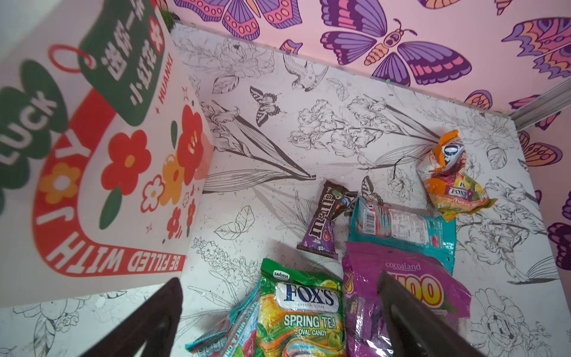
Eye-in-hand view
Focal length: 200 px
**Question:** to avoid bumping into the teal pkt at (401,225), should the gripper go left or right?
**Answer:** left

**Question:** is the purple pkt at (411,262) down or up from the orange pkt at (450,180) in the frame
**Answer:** down

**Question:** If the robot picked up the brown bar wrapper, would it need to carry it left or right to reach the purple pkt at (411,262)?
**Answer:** right

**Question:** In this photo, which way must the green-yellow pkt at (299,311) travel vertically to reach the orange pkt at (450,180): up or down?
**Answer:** up

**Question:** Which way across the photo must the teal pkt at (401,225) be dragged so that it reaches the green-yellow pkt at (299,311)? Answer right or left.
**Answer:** left

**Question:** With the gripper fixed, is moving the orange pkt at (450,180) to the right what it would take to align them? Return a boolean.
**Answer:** False

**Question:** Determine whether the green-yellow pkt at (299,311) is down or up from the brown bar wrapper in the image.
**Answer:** down

